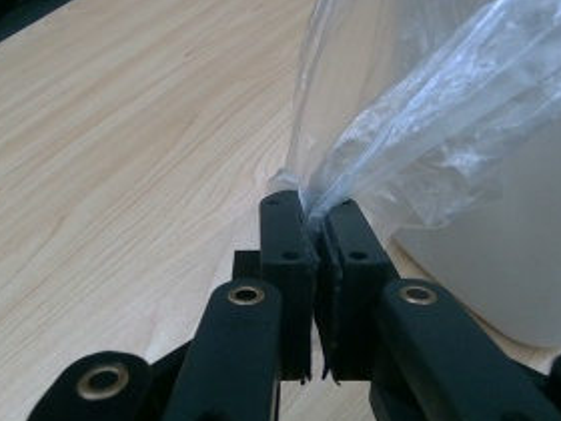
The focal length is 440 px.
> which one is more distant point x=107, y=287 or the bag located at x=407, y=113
Point x=107, y=287
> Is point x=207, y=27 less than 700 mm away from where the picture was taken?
Yes
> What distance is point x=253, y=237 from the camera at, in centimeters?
About 24.2 cm
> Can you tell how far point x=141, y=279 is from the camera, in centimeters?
About 23.5 cm
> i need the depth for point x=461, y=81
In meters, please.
About 0.101 m
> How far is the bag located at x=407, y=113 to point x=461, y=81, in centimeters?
About 1.4 cm
